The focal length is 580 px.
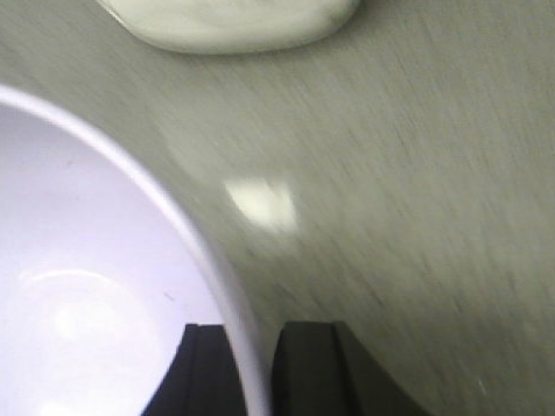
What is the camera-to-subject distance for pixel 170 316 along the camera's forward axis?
14.3cm

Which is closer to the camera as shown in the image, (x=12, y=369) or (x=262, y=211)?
(x=12, y=369)

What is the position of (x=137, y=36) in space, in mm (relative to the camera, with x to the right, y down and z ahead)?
(-95, -116, 389)

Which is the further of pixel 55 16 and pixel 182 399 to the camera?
pixel 55 16

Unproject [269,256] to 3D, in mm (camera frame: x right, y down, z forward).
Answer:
(-4, 27, 311)

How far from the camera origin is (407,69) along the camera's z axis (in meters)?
0.36

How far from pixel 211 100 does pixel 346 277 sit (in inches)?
5.59

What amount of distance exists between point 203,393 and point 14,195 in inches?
3.09

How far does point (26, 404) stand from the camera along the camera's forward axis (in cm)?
15.5

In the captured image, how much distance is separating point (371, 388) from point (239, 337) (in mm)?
23

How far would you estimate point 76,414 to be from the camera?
15.3cm

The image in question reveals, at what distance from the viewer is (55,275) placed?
0.499ft

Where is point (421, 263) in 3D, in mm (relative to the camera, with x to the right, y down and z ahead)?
(75, 29, 304)

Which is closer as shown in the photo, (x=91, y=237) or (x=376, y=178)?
(x=91, y=237)

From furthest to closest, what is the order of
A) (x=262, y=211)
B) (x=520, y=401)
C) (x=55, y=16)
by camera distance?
1. (x=55, y=16)
2. (x=262, y=211)
3. (x=520, y=401)

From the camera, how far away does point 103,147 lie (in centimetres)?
10.5

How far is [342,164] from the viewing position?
333mm

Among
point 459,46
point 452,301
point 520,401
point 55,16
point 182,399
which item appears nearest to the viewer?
point 182,399

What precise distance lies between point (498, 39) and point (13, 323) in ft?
1.07

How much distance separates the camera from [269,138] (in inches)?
13.58

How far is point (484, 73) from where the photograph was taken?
0.36 meters

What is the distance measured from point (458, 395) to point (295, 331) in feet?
0.64

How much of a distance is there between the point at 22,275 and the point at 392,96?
0.844 ft
